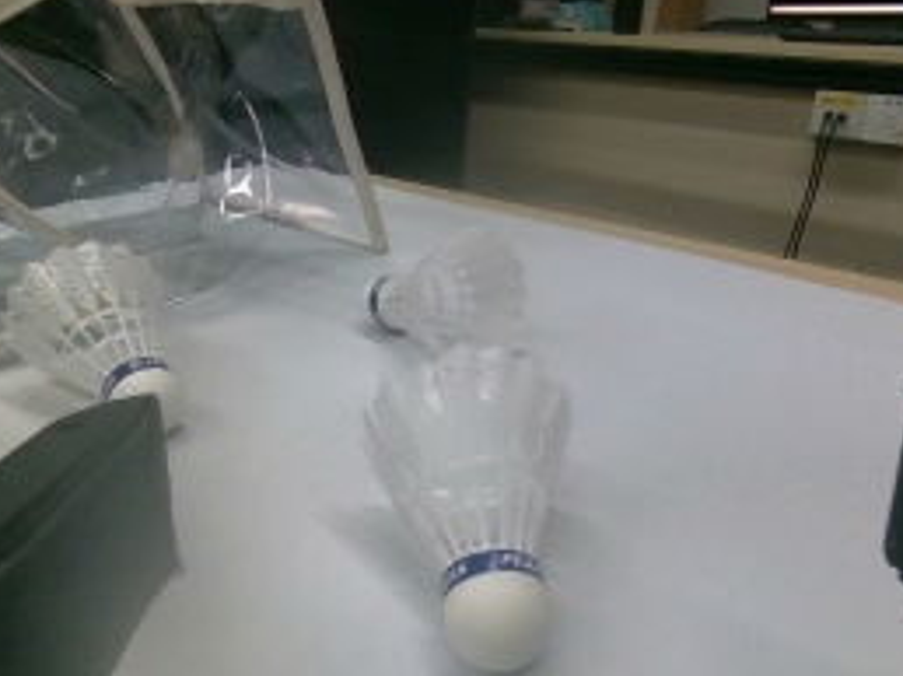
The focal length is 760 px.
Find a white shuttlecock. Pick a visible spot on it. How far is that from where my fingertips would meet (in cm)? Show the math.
Where the fingertips would meet: pixel (521, 414), depth: about 11.2 cm
White shuttlecock: pixel (463, 422), depth: about 20.2 cm
Ahead = object depth - fingertip depth = 20.2 - 11.2 = 9.0 cm
Right of the fingertips: about -0.8 cm
Down from the fingertips: about 0.7 cm
Straight-line distance = sqrt(ahead^2 + right^2 + down^2) = sqrt(9.0^2 + (-0.8)^2 + 0.7^2) = 9.1 cm
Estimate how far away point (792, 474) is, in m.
0.261
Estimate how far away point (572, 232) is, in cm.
52.6
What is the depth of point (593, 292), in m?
0.423
